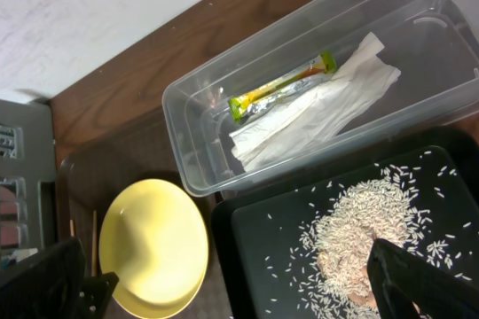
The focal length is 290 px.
What's the range from the camera to the brown tray at (129, 156)? 46.0 cm or so.
Give the straight-line distance between the black tray at (241, 221) and the tool tip. Approximately 27.6 cm.
How far apart sideways are the gripper tips and the brown tray at (129, 156), and in what direction? 15.1 cm left.
